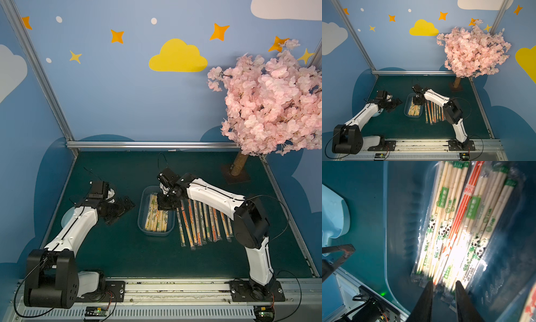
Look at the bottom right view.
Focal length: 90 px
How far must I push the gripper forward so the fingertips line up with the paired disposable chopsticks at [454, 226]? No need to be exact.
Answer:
0.06 m
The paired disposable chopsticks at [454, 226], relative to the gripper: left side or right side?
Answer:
Right
